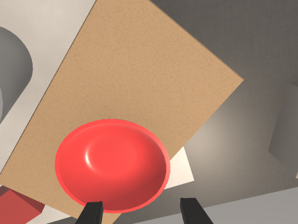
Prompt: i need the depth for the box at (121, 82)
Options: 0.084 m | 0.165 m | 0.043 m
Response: 0.165 m

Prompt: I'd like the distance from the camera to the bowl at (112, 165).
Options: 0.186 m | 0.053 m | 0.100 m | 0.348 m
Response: 0.186 m

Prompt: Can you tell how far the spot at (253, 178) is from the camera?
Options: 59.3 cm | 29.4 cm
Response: 29.4 cm

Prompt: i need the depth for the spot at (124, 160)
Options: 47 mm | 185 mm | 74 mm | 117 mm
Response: 185 mm

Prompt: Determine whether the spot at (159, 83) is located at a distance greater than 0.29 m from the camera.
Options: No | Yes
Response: No

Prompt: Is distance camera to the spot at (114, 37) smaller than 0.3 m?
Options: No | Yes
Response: Yes

